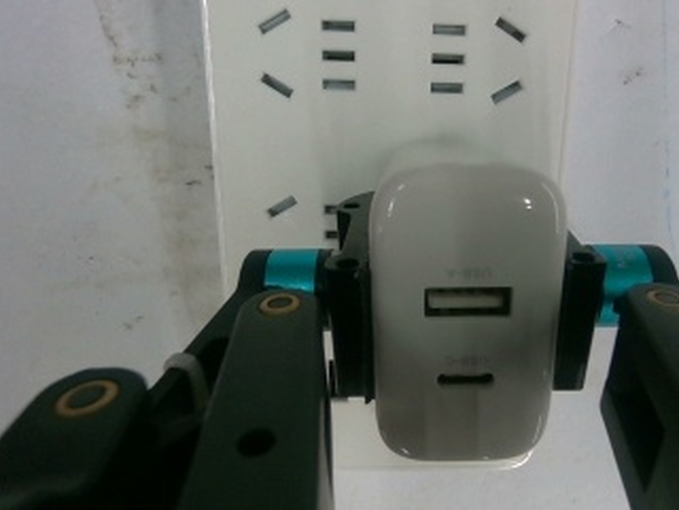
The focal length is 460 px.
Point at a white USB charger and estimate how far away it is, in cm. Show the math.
Position in the image: (467, 319)
Opposite edges: (372, 312), (556, 312)
Size in the image = 556 − 372 = 184 px
Physical size ≈ 3.3 cm
Depth = focal length × physical size / size in the image = 460 × 3.3 / 184 = 8.2 cm
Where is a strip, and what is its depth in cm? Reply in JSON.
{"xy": [279, 137], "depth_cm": 10.6}
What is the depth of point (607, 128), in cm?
13.6
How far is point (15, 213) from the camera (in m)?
0.137
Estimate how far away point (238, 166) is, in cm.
10.7
